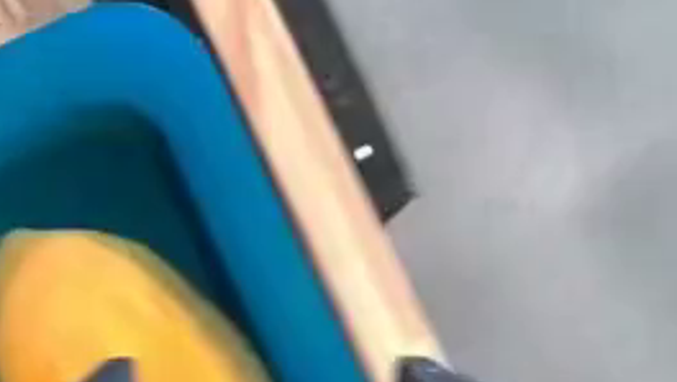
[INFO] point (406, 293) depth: 23.2 cm.
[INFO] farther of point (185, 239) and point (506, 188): Point (506, 188).
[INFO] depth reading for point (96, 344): 16.4 cm.
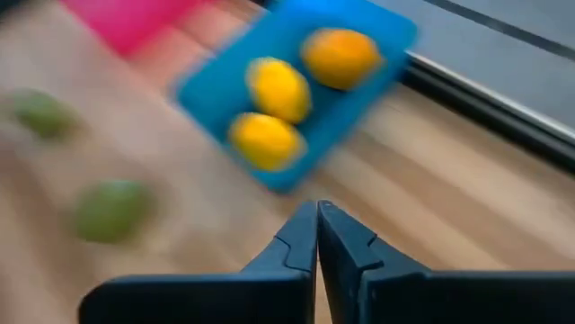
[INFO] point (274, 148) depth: 23.0 cm.
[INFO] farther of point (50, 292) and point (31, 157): Point (31, 157).
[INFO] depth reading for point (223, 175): 27.3 cm.
